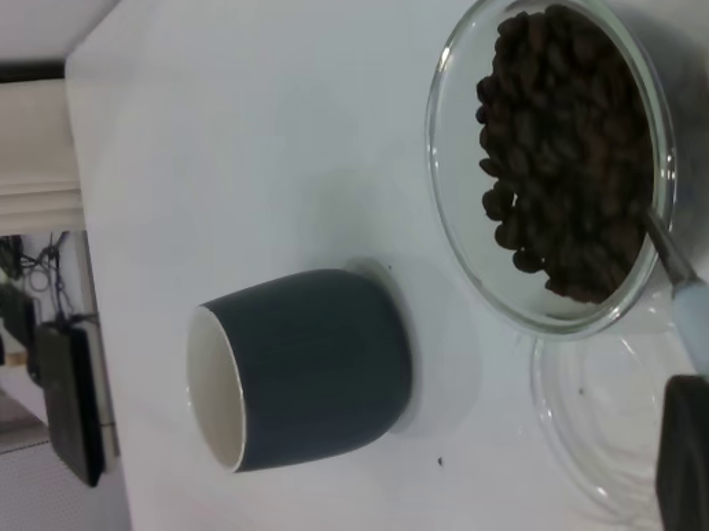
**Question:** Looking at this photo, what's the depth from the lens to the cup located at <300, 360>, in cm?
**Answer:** 36.6 centimetres.

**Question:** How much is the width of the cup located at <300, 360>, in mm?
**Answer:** 111 millimetres.

